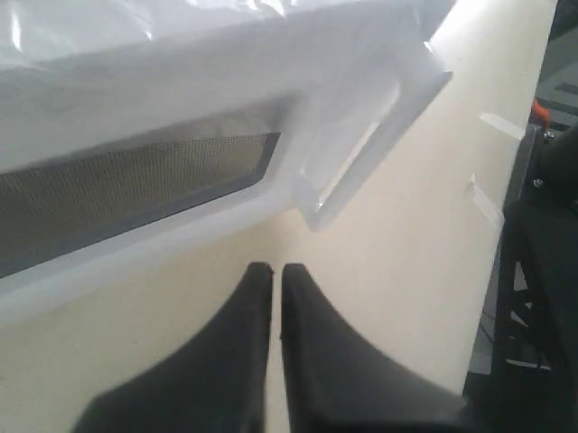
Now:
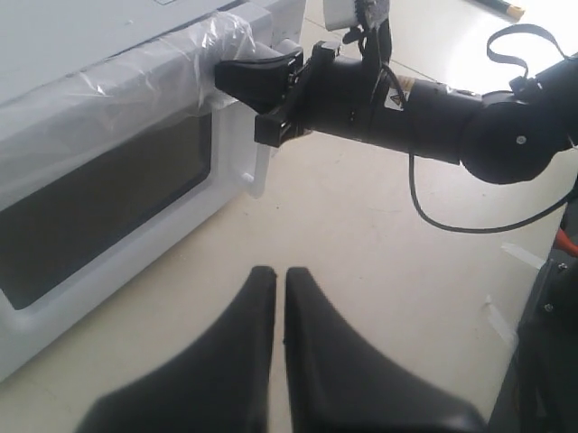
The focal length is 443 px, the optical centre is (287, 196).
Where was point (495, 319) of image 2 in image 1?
[480, 200]
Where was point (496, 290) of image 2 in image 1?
[479, 167]
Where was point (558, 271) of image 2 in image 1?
[544, 141]
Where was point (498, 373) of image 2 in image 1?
[487, 258]
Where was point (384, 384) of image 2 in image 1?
on the gripper
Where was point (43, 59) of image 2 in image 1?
out of view
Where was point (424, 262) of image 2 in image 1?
[402, 141]
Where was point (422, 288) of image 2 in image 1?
[402, 172]
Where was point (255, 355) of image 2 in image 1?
on the gripper
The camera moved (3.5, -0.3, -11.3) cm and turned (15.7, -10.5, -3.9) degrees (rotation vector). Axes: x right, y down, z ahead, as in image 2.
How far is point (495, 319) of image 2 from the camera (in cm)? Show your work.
Same point in image 1: (480, 200)
Lens distortion: small
With the camera's turn undone = (480, 200) rotated by (-15.7, 10.5, 3.9) degrees = (594, 351)
Parallax in x = 594 - 495 = 99 px
Pixels from centre = 594 - 287 = 307 px
Depth = (focal length * move right - pixels from centre * move ahead) / parallax = (443 * 3.5 - 307 * (-11.3)) / 99 = (1550.5 - (-3469.1)) / 99 = 5019.6 / 99 = 50.7 cm
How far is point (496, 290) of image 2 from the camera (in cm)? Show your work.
Same point in image 1: (479, 167)
Lens distortion: small
With the camera's turn undone = (479, 167) rotated by (-15.7, 10.5, 3.9) degrees = (589, 312)
Parallax in x = 589 - 496 = 93 px
Pixels from centre = 589 - 287 = 302 px
Depth = (focal length * move right - pixels from centre * move ahead) / parallax = (443 * 3.5 - 302 * (-11.3)) / 93 = (1550.5 - (-3412.6)) / 93 = 4963.1 / 93 = 53.4 cm
